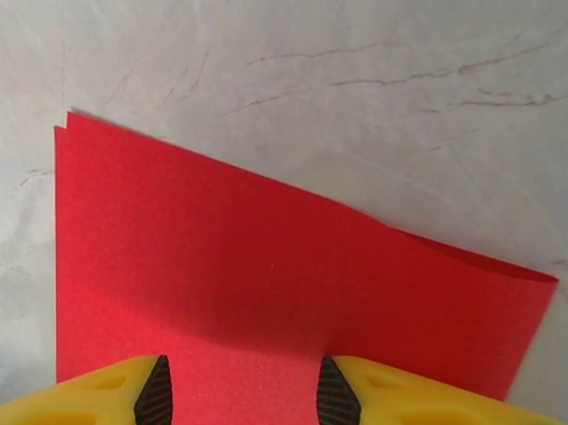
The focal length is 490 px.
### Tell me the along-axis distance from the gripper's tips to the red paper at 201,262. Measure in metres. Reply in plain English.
In the gripper's forward direction, the gap from the tips to the red paper at 201,262 measures 0.015 m.

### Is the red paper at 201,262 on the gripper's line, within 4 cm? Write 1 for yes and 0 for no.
1

